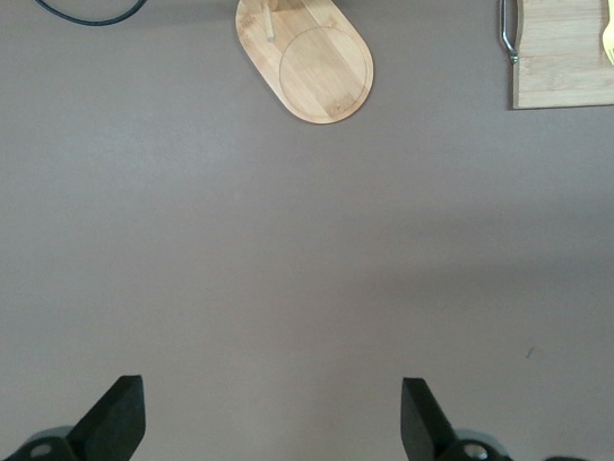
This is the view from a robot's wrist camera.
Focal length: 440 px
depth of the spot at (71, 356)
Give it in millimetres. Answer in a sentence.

From where the picture was taken, the spot at (71, 356) is about 664 millimetres away.

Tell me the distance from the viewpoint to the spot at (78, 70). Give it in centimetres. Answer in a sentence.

Measured from the camera, the spot at (78, 70) is 61.1 centimetres away.

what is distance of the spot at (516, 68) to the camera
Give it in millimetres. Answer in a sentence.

The spot at (516, 68) lies at roughly 598 millimetres from the camera.

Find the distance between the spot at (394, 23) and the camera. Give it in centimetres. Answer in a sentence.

The depth of the spot at (394, 23) is 60.3 centimetres.

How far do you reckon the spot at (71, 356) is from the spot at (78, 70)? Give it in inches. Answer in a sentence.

The spot at (71, 356) and the spot at (78, 70) sit about 16.7 inches from each other.

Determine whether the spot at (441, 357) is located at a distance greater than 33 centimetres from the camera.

yes

